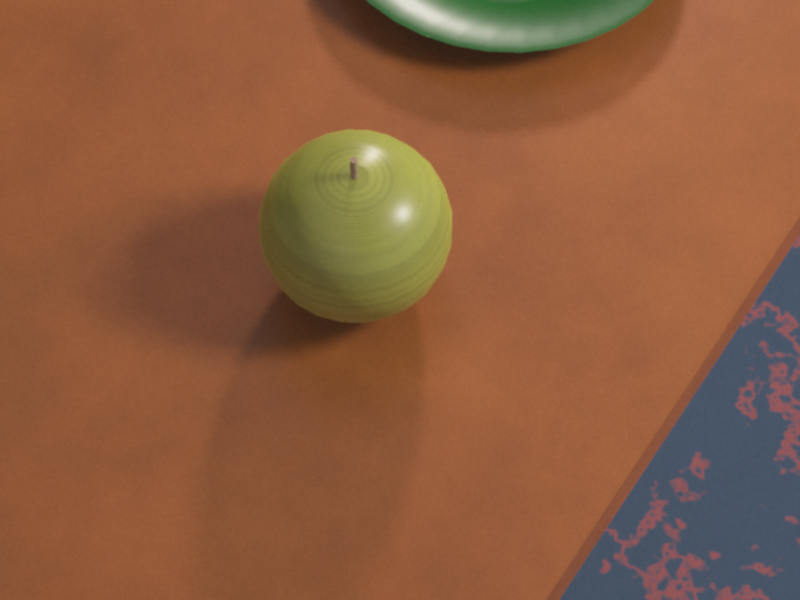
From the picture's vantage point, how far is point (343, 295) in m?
0.687

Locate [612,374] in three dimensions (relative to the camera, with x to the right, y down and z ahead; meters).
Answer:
(0.077, 0.027, 0.717)

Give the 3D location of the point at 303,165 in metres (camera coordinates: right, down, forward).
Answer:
(-0.034, -0.047, 0.691)

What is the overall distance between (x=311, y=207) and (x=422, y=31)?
12.8 centimetres

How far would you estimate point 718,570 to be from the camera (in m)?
1.440

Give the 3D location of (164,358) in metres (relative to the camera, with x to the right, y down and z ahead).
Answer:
(-0.086, 0.021, 0.720)

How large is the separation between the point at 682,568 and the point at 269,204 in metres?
0.819

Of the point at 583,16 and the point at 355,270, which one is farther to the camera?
the point at 583,16

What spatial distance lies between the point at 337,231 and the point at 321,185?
0.018 m

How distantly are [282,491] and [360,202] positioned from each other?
0.105 meters

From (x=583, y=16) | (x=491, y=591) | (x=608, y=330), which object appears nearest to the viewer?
(x=491, y=591)

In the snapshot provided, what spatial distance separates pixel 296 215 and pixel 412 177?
4.3 centimetres

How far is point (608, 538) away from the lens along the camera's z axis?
57.17 inches

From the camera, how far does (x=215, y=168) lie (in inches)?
30.00

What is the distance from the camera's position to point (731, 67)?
787 millimetres

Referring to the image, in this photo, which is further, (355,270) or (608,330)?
(608,330)

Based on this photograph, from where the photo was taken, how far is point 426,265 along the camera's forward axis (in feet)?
2.269

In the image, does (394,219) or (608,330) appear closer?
(394,219)

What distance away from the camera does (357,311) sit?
694 millimetres

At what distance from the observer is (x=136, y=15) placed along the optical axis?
80.0cm

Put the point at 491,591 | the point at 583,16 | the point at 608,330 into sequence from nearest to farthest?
the point at 491,591 < the point at 608,330 < the point at 583,16

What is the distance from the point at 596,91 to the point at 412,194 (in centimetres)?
12.9

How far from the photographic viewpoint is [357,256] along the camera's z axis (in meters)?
0.678
